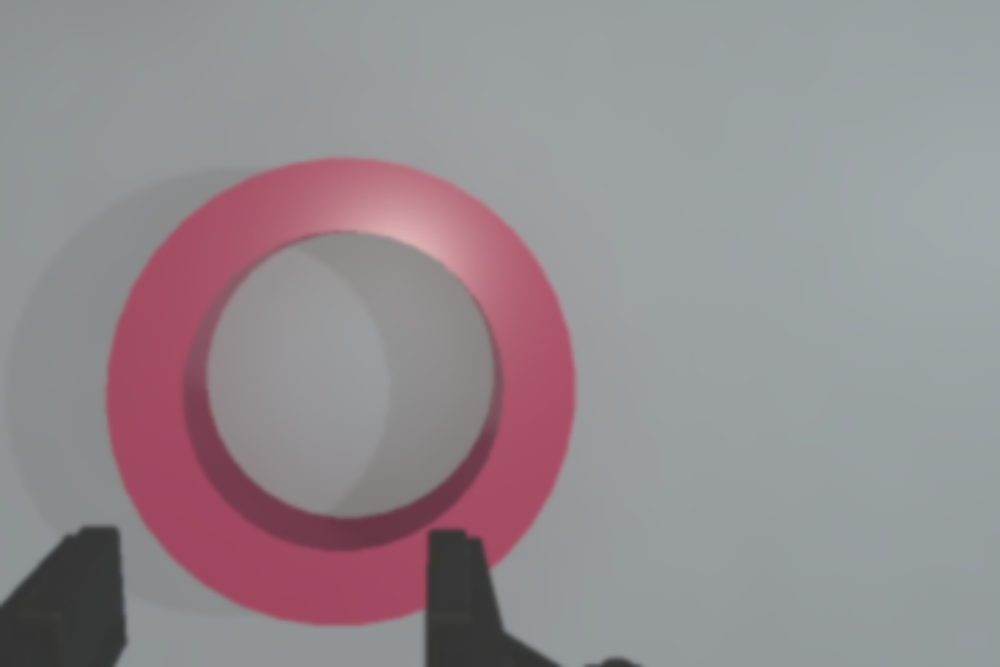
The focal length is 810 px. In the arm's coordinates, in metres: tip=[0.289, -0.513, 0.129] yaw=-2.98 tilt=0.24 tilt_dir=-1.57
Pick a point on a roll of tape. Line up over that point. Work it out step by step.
Roll of tape: pixel (251, 520)
Where the gripper would land: (335, 430)
Error right in the image ≈ -0.018 m
Error up in the image ≈ -0.016 m
Image right, in the arm's axes = (cos(yaw), sin(yaw)) = (cos(-2.98), sin(-2.98)) = (-0.987, -0.161)
Image up, in the arm's axes = (-sin(yaw), cos(yaw)) = (0.161, -0.987)
Move = error right × image right + error up × image up = -0.018 × (-0.987, -0.161) + (-0.016) × (0.161, -0.987) = (0.015, 0.019) m
New position = tip + move = (0.289, -0.513) + (0.015, 0.019) = (0.304, -0.494) m
Distance to move = √(0.015² + 0.019²) = 0.024 m
Lined up before the move (within 0.02 m)? 0.024 ≥ 0.02, so no
